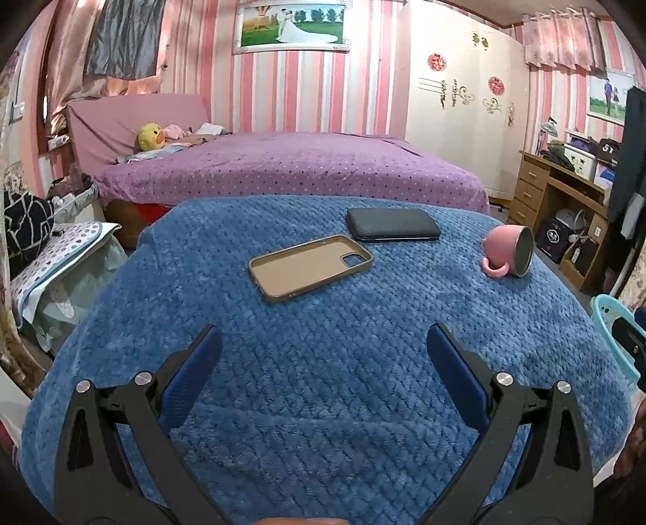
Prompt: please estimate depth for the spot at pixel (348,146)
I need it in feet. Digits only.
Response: 4.5

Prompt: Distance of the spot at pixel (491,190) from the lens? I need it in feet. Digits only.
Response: 7.5

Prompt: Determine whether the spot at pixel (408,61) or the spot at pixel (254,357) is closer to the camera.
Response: spot at pixel (254,357)

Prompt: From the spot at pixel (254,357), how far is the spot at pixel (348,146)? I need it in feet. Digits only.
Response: 4.6

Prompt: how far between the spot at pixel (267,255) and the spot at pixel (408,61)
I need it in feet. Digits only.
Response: 8.3

